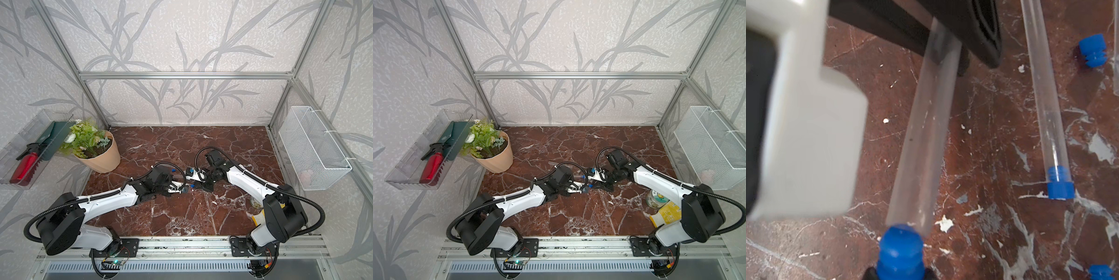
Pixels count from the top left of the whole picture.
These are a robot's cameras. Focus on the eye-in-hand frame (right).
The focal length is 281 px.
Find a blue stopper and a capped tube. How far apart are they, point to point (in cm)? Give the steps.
Blue stopper: at (899, 278), depth ≈ 8.4 cm
Capped tube: at (1042, 75), depth ≈ 21.1 cm
Offset in the image plane ≈ 13.3 cm
Depth offset = 21.1 - 8.4 = 12.7 cm
Distance = sqrt(offset in the image plane^2 + depth offset^2) = sqrt(13.3^2 + 12.7^2) = 18.4 cm
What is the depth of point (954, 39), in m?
0.12
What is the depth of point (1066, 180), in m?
0.19
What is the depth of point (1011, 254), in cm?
19.1
